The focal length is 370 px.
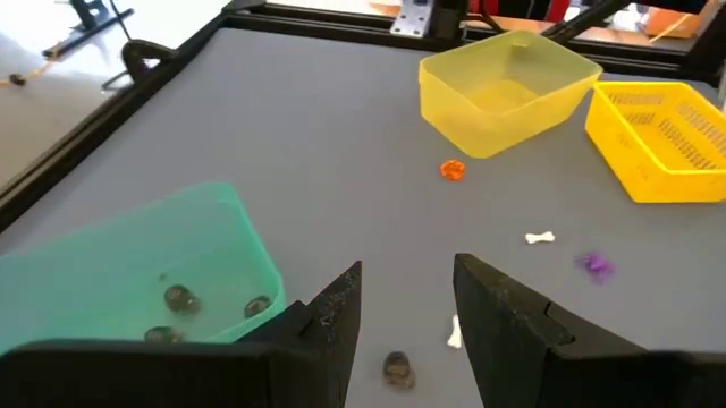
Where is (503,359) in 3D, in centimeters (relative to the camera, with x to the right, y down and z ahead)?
(2.8, 3.1, 7.5)

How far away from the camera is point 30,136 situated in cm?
170.3

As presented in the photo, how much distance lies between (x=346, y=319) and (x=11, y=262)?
28.4 cm

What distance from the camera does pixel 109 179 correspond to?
37.6 cm

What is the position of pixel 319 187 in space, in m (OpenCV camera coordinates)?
(-0.048, -0.021, 0.375)

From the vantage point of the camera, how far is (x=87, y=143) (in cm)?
40.1

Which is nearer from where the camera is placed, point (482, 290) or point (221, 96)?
point (482, 290)

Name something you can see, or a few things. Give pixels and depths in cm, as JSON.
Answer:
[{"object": "dark trinket", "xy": [396, 366], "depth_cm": 24.9}]

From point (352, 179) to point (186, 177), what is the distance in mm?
172

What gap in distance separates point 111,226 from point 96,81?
2.316 meters

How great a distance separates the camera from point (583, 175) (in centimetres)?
39.4

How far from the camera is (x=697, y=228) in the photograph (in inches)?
13.80

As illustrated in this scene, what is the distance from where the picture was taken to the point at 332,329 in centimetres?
6.2

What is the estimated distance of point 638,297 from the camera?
11.82 inches

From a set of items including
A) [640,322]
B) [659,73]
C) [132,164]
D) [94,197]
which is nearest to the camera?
[640,322]

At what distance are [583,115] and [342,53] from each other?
0.347 metres

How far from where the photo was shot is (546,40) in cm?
46.1
